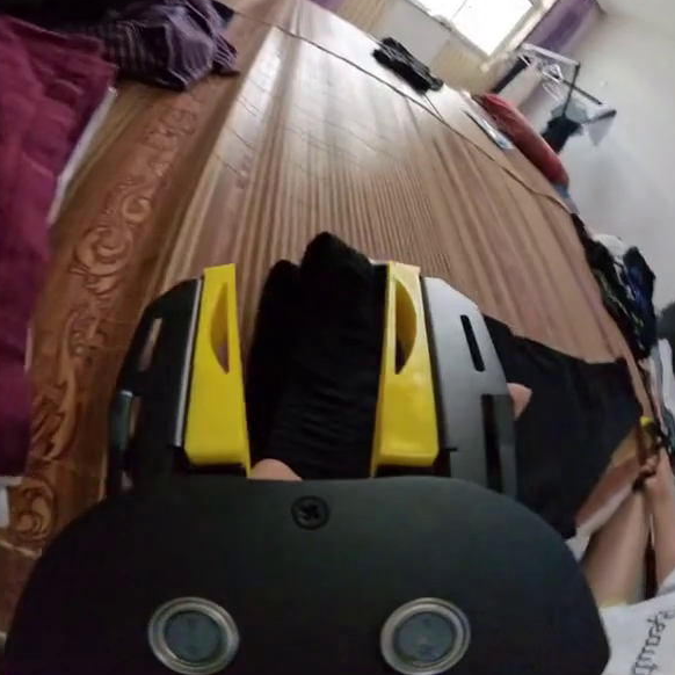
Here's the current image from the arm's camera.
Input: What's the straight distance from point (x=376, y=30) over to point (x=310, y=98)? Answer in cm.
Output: Approximately 568.2 cm
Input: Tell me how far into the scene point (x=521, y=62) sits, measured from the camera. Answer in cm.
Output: Approximately 361.8 cm
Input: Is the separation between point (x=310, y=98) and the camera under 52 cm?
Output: No
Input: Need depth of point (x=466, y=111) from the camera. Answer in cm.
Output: Approximately 194.9 cm
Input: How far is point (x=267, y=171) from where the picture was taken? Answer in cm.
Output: Approximately 52.5 cm
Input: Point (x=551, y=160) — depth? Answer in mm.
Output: Approximately 2251 mm
